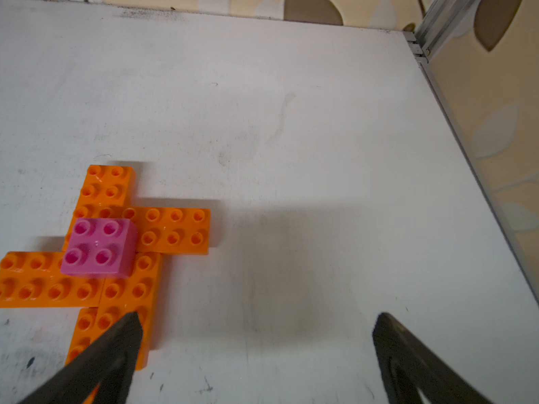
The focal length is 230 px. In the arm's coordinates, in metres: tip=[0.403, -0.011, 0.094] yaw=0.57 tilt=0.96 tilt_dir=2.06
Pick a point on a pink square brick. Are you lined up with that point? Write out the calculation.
Pink square brick: at (100, 253)
Where the gripper would land, going straight down: (246, 329)
Offset right in the image ≈ -0.097 m
Offset up in the image ≈ 0.038 m
Image right, in the arm's axes = (cos(yaw), sin(yaw)) = (cos(0.57), sin(0.57)) = (0.842, 0.540)
Image up, in the arm's axes = (-sin(yaw), cos(yaw)) = (-0.540, 0.842)
Move = offset right · image right + offset up · image up = -0.097 · (0.842, 0.540) + 0.038 · (-0.540, 0.842) = (-0.102, -0.020) m
New position = tip + move = (0.403, -0.011) + (-0.102, -0.020) = (0.301, -0.031) m
Distance to move = √((-0.102)² + (-0.020)²) = 0.104 m
Lined up (within 0.02 m)? 0.104 ≥ 0.02, so no
